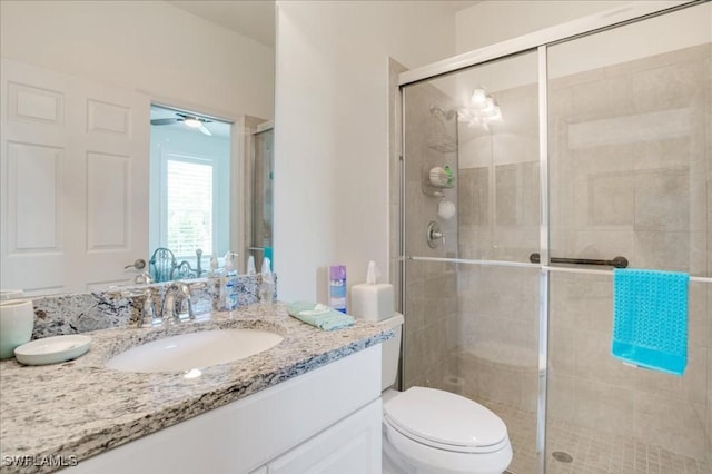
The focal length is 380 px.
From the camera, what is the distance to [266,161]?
138 cm

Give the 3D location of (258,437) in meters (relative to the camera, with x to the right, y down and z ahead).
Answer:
(-0.18, 0.38, 0.71)

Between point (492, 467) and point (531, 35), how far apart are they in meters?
1.72

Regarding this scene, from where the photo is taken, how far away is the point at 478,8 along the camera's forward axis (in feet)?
8.07

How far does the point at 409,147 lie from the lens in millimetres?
2074

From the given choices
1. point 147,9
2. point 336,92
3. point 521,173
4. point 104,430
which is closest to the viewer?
point 104,430

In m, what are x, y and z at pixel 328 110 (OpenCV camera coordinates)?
(-0.12, -0.54, 1.61)

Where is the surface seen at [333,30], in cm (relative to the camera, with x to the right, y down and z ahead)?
(-10, -90, 163)

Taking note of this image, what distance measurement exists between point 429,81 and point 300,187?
103cm

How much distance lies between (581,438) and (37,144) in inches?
102

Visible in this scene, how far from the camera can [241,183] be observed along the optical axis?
1.33m

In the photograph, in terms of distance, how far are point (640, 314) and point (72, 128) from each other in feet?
6.03

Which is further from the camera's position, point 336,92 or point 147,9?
point 336,92

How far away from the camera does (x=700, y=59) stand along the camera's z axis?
171cm

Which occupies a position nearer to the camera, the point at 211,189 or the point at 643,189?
the point at 211,189

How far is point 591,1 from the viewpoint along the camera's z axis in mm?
2045

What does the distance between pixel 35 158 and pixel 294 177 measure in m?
0.78

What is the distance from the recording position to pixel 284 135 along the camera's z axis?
143cm

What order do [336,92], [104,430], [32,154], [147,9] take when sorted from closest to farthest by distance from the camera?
[104,430]
[32,154]
[147,9]
[336,92]

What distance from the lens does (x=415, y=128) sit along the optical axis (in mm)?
2086

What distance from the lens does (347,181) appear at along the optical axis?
1702 millimetres

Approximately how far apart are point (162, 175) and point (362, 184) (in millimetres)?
915
